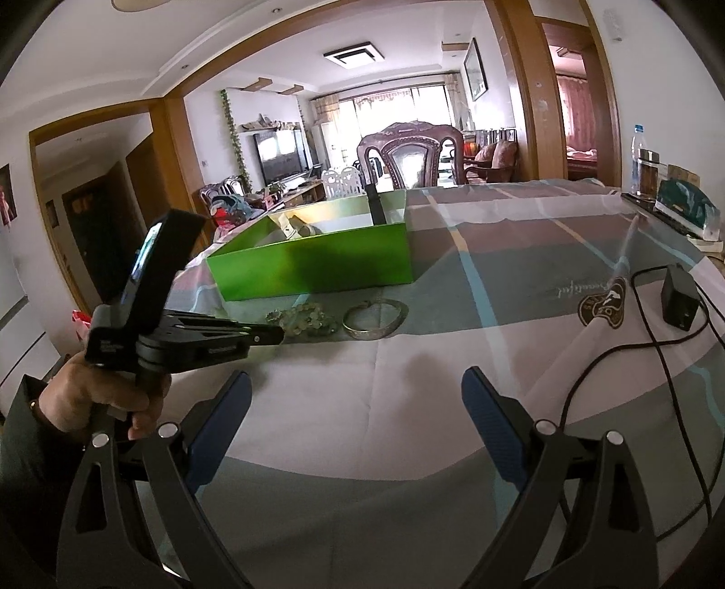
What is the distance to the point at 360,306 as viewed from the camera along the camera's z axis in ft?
0.98

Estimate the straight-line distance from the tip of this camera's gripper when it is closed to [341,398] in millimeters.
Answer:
81

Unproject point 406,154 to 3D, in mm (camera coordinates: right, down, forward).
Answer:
(193, -576, 1032)

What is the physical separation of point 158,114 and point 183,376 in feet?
12.29

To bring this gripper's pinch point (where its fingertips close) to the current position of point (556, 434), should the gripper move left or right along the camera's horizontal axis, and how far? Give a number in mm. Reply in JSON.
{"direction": "right", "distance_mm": 58}

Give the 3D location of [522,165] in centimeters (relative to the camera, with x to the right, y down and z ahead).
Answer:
(145.5, -115.2, 198.5)

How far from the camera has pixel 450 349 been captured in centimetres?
21.7

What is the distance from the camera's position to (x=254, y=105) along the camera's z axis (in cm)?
368.8

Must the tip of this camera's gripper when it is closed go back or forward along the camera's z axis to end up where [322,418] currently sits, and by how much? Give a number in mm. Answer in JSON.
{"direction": "forward", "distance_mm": 55}

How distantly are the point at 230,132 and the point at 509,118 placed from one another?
373.9 centimetres

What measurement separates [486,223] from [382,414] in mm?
393

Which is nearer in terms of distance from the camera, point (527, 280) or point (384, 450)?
point (384, 450)

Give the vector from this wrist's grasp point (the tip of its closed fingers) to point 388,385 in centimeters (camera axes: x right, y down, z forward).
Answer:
(2.1, 3.1, 7.1)

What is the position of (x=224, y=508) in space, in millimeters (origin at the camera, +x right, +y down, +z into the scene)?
(-87, 138, 124)

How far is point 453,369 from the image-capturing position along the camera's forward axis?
0.20m

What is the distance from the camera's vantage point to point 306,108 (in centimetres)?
507.9

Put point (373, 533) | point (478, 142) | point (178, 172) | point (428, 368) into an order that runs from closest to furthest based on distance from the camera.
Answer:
point (373, 533) → point (428, 368) → point (178, 172) → point (478, 142)

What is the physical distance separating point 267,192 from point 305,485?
4056 mm

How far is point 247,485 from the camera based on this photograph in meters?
0.14

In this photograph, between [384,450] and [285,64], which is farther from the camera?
[285,64]

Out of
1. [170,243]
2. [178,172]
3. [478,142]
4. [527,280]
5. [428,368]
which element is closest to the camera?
[170,243]

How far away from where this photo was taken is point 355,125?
521.7 centimetres

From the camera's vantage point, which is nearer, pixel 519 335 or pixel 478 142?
pixel 519 335

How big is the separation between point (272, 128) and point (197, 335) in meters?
5.22

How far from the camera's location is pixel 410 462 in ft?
0.47

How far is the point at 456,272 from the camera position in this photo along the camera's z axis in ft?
1.05

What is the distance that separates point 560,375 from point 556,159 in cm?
232.9
